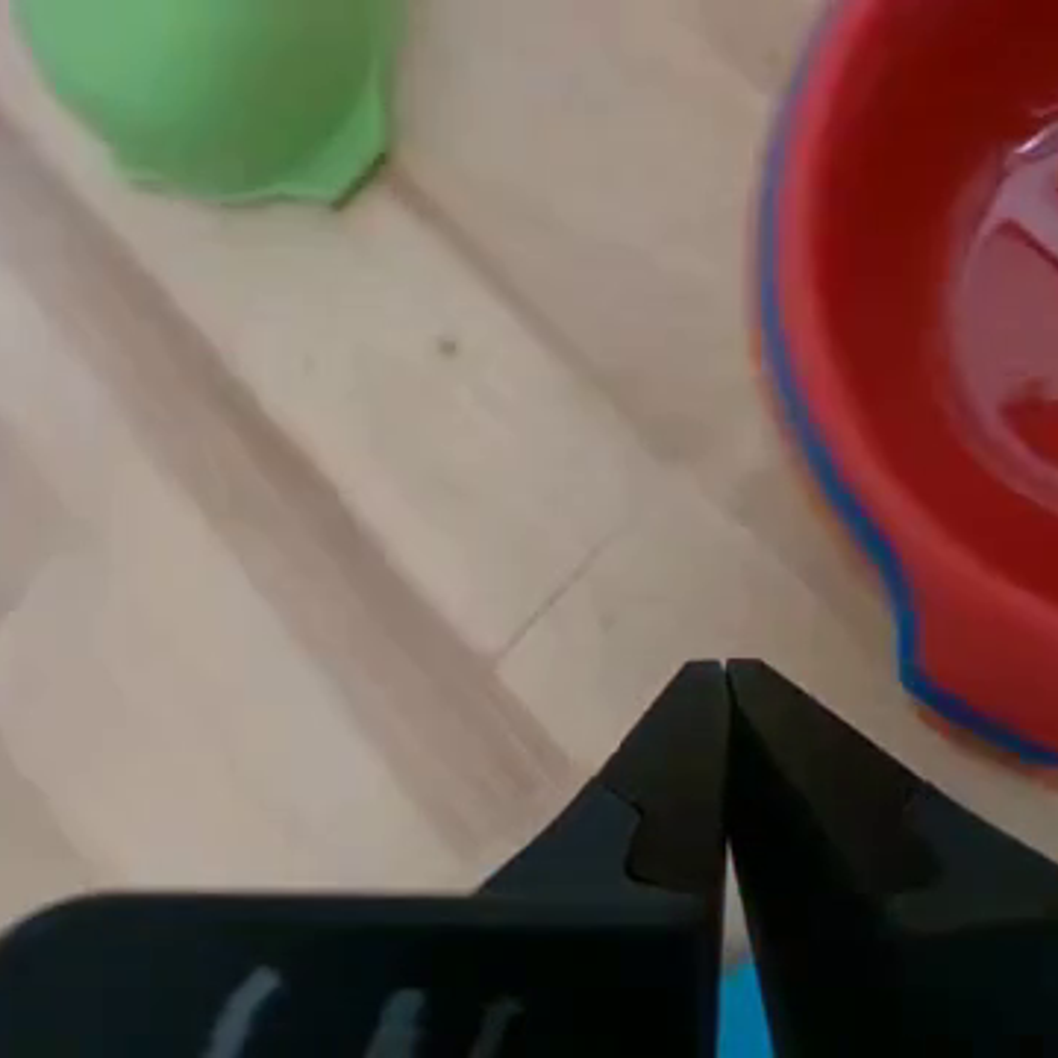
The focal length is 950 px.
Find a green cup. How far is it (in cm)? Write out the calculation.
Pixel: (230, 89)
Opposite edges: (63, 101), (389, 101)
Size in pixels = 389 - 63 = 326 px
Physical size ≈ 5.0 cm
Depth = focal length · physical size / size in pixels = 950 · 5.0 / 326 = 14.6 cm
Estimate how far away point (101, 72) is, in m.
0.142
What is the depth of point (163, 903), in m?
0.035
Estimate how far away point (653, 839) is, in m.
0.064
